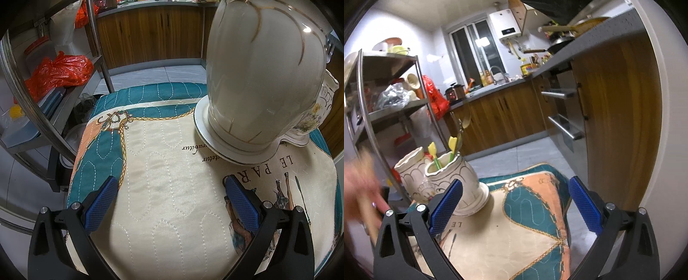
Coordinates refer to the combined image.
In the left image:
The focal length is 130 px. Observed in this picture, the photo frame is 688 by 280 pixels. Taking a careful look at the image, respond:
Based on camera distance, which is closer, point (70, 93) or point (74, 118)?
point (70, 93)

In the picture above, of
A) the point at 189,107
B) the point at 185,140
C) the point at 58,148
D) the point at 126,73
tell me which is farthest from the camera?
the point at 126,73

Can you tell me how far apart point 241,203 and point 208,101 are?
0.11 meters

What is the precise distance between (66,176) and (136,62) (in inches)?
50.89

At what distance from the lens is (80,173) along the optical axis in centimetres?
11.8

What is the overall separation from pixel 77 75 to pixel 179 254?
51.2 centimetres

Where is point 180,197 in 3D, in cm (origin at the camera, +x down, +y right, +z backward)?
(4.7, 0.8, -10.5)

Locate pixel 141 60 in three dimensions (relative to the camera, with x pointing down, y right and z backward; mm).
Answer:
(-879, -321, -1236)

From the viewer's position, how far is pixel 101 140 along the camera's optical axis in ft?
0.46

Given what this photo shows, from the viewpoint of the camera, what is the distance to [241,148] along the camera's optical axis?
0.10 metres

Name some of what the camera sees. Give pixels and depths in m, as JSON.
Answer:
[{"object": "quilted cloth", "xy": [167, 193], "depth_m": 0.107}, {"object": "ceramic holder", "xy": [264, 86], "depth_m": 0.050}]

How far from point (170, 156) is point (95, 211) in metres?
0.08

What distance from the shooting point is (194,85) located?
181 mm

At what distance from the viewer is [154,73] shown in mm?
1260

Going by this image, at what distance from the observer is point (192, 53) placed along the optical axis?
1.25 meters

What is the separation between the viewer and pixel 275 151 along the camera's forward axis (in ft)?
0.33

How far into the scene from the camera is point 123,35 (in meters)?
0.94

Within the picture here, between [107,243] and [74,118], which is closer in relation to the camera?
[107,243]
